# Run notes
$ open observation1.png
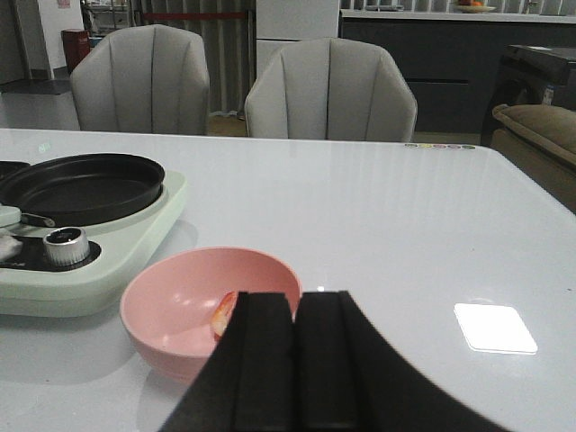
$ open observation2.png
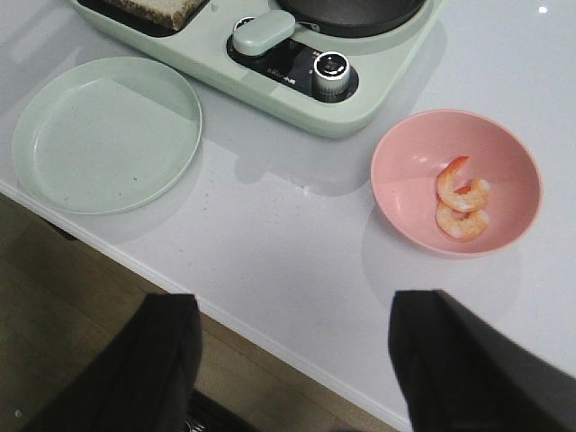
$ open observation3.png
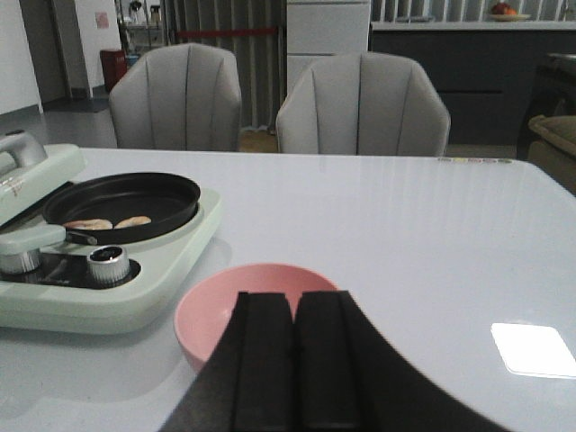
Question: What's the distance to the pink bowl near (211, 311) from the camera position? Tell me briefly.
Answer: About 382 millimeters from the camera.

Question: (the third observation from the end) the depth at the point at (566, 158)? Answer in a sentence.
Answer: I'd say 1221 millimeters.

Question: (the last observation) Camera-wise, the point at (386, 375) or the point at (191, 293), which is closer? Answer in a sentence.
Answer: Pretty sure it's the point at (386, 375).

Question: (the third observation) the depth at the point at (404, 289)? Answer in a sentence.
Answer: The camera is 472 millimeters from the point at (404, 289).

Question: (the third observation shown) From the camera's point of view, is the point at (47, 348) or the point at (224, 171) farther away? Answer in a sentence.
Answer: That would be the point at (224, 171).

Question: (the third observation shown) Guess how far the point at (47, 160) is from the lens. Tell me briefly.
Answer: Roughly 507 millimeters from the viewpoint.

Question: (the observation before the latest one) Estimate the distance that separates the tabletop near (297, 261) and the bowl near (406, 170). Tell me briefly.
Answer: Close to 131 millimeters.

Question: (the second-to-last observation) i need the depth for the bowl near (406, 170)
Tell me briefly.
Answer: 407 millimeters, roughly.

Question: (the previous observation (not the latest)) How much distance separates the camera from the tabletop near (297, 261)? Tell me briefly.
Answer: 396 millimeters or so.

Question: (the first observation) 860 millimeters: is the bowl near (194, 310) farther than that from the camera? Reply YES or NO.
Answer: NO

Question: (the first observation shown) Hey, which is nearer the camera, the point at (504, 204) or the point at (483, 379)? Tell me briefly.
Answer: Going with the point at (483, 379).

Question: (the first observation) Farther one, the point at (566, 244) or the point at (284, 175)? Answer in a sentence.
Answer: The point at (284, 175) is further away.

